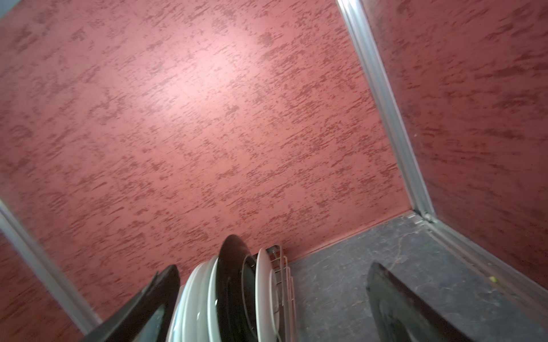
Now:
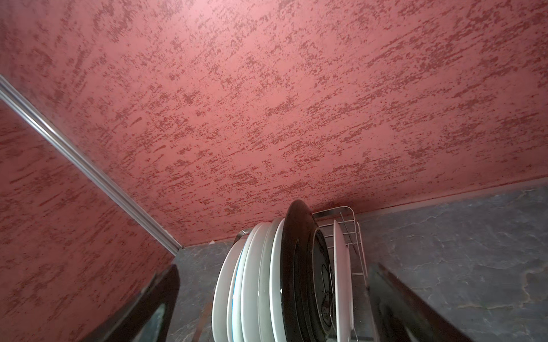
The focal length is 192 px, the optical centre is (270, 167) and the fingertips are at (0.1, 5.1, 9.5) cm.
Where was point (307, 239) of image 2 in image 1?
[239, 263]
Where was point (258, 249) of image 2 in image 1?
[198, 282]
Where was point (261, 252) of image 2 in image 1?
[201, 282]
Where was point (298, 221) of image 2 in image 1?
[232, 249]
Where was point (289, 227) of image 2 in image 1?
[224, 254]
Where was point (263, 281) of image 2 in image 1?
[203, 303]
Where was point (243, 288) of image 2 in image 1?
[185, 319]
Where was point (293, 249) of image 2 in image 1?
[227, 273]
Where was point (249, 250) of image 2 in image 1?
[190, 287]
